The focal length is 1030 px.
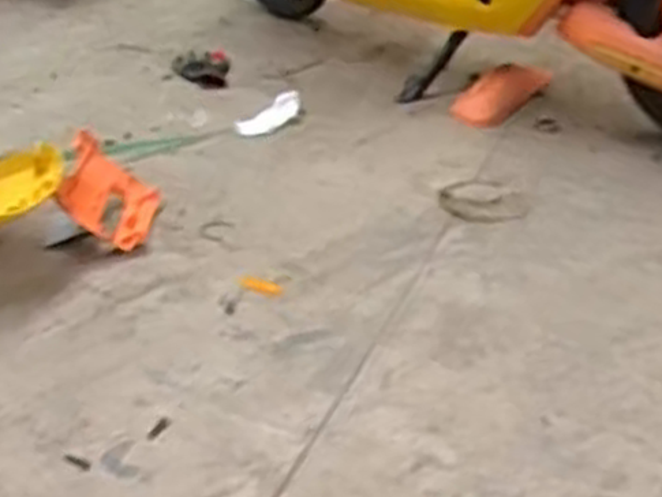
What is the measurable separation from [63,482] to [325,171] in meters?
0.91

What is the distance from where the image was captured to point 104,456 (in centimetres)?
125.8

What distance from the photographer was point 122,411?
133.3 cm

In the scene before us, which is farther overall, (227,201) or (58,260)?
(227,201)

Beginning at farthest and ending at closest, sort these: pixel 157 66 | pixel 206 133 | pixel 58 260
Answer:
pixel 157 66 > pixel 206 133 > pixel 58 260

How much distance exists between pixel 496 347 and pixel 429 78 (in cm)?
86.3

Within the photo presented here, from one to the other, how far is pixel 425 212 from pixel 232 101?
0.62 metres

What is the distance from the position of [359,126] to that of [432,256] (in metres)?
0.50

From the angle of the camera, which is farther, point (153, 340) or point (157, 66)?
point (157, 66)

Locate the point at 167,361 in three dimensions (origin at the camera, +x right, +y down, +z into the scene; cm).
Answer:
(-22.8, 15.7, 142.5)

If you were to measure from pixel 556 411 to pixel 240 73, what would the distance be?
4.081ft

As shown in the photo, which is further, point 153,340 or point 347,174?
point 347,174

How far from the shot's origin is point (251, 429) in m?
1.31

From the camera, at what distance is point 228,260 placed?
167.6 cm

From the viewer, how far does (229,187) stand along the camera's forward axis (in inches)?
73.81

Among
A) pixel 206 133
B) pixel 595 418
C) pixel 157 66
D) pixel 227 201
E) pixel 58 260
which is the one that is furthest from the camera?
pixel 157 66

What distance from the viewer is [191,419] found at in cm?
132.7

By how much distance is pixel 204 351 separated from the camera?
1.45 meters

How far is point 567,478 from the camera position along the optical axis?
49.97 inches

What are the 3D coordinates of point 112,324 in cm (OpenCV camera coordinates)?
(-32.2, 11.2, 149.7)

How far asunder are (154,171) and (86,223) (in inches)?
10.90

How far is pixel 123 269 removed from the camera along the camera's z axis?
5.327 feet

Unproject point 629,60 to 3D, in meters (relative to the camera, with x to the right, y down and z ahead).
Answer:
(0.523, -0.332, 1.949)
